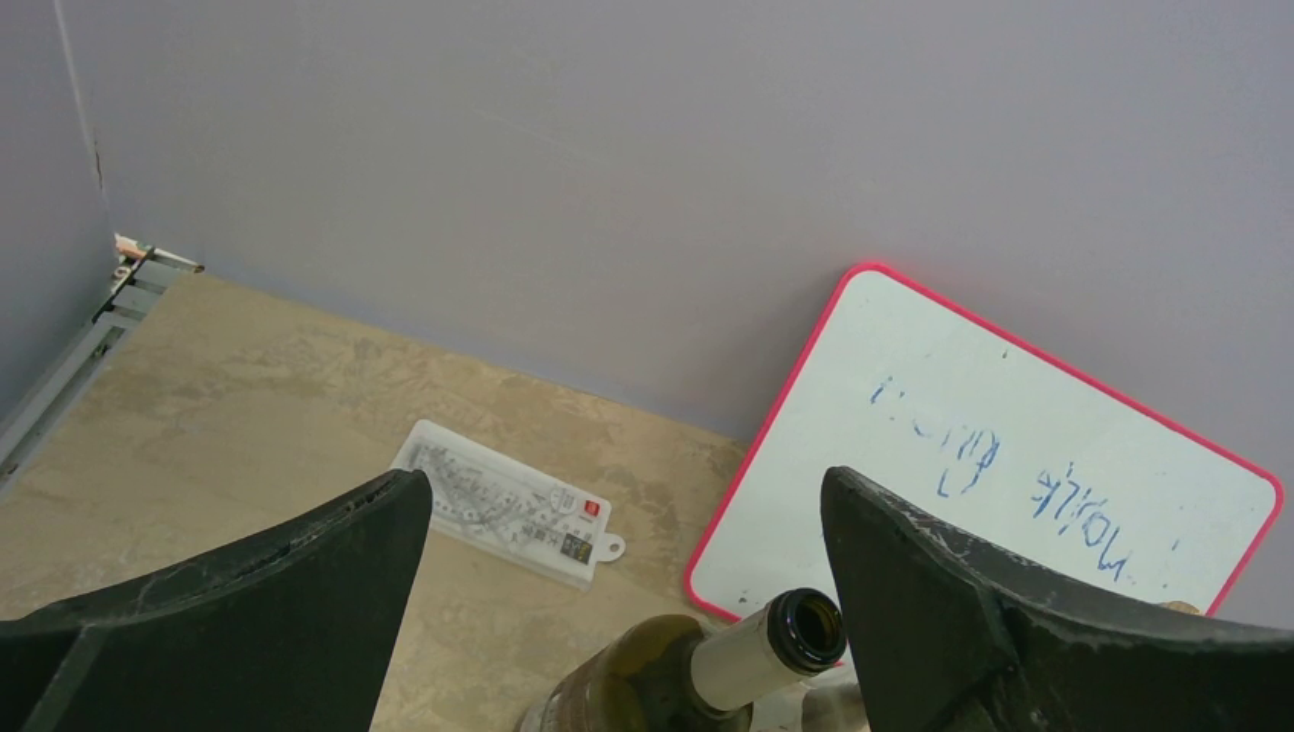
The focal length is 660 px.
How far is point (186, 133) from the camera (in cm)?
44.8
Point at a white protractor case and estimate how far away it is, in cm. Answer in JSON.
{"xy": [505, 507], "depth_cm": 51.6}
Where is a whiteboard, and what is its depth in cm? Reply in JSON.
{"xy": [928, 403], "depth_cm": 50.2}
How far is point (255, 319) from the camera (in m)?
0.52
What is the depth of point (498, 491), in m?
0.52
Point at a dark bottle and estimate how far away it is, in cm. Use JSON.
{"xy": [676, 679], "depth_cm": 27.6}
